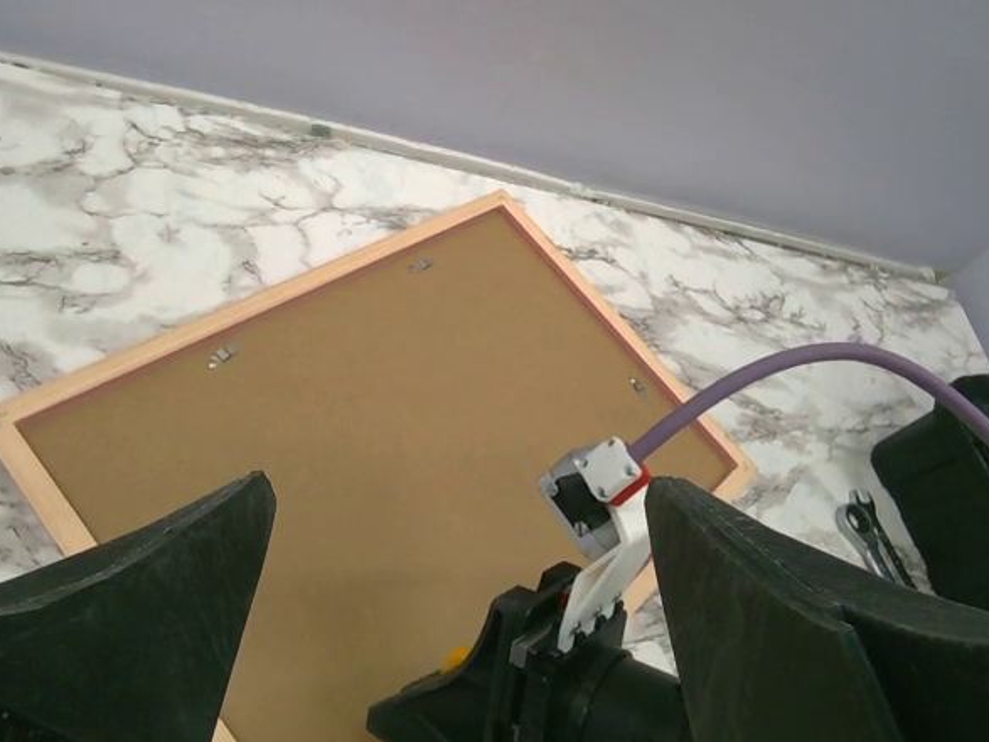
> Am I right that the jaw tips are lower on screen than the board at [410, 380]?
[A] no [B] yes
[B]
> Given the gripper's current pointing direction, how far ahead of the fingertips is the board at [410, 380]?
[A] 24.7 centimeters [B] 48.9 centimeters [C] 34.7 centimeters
[A]
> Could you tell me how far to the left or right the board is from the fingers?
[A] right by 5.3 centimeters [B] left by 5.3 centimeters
[B]
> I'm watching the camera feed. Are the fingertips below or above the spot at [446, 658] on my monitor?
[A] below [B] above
[B]
